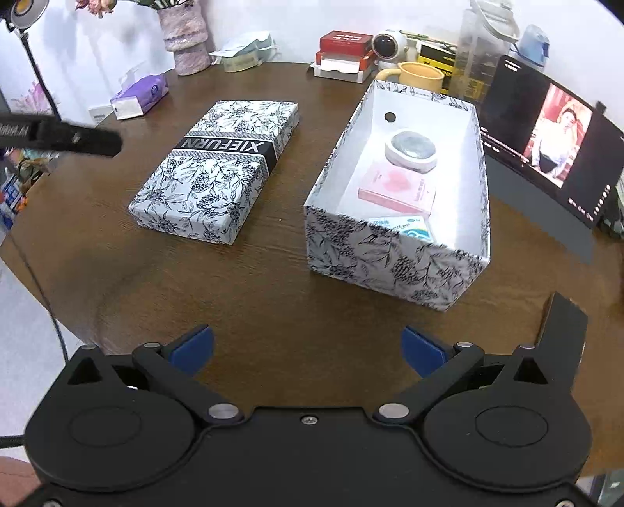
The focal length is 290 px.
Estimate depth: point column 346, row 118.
That's 469 mm.
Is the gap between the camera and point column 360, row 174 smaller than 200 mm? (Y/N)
N
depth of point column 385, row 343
Depth: 262 mm.
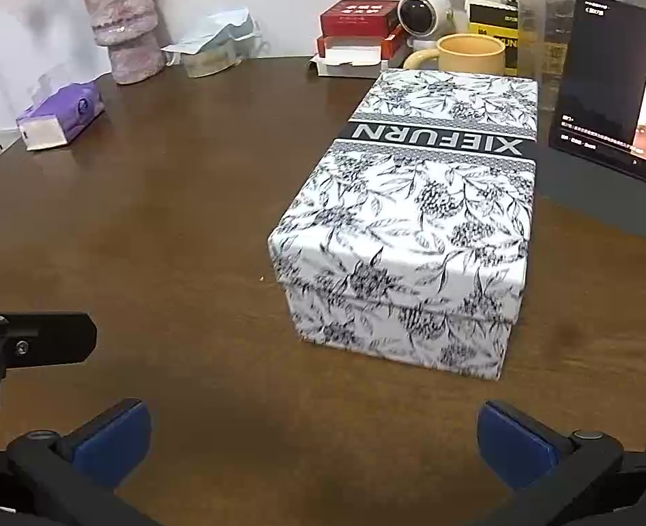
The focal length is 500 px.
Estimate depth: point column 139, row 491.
That's 304 mm.
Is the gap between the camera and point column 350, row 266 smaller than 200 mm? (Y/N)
N
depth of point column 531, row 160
Depth: 341 mm.
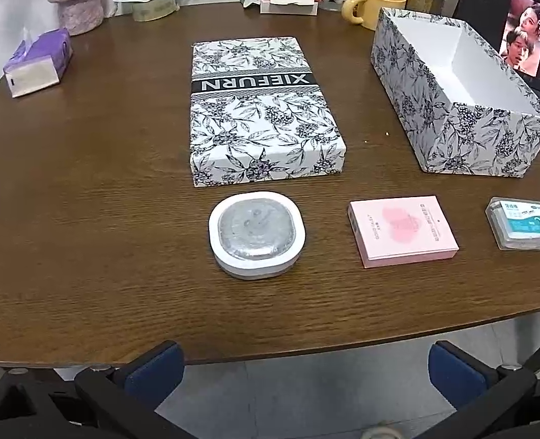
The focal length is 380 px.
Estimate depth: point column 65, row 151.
That's 418 mm.
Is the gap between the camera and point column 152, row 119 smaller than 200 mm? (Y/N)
N
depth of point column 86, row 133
Depth: 439 mm.
